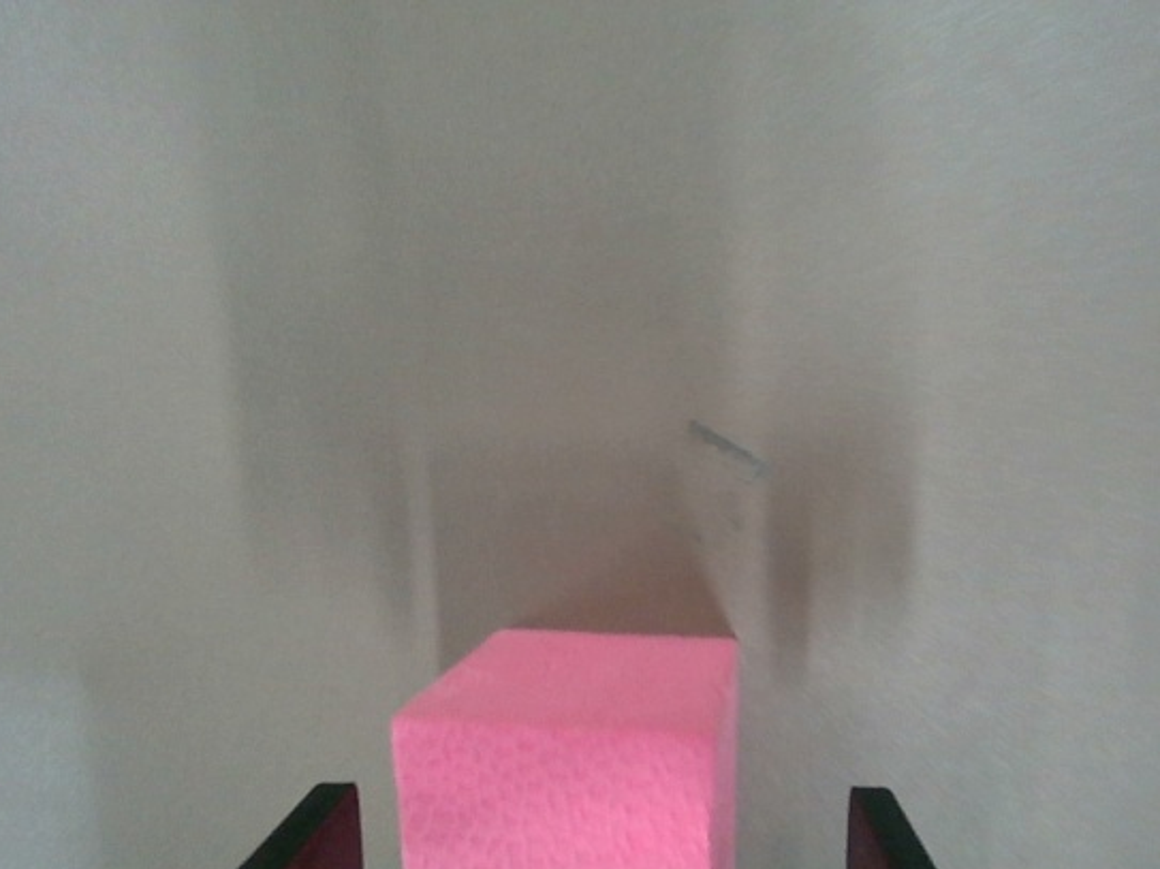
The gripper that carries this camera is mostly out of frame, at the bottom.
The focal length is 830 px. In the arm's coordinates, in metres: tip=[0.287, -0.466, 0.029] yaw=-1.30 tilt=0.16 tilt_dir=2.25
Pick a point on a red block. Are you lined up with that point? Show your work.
Red block: at (569, 825)
Where the gripper would land: (604, 834)
Gap right in the picture ≈ -0.001 m
Gap up in the picture ≈ 0.016 m
Picture right, in the arm's axes = (cos(yaw), sin(yaw)) = (cos(-1.30), sin(-1.30)) = (0.267, -0.964)
Picture up, in the arm's axes = (-sin(yaw), cos(yaw)) = (0.964, 0.267)
Move = gap right × picture right + gap up × picture up = -0.001 × (0.267, -0.964) + 0.016 × (0.964, 0.267) = (0.015, 0.005) m
Target = tip + move = (0.287, -0.466) + (0.015, 0.005) = (0.302, -0.461) m
Length of the move = √(0.015² + 0.005²) = 0.016 m
Lined up (within 0.02 m)? 0.016 < 0.02, so yes
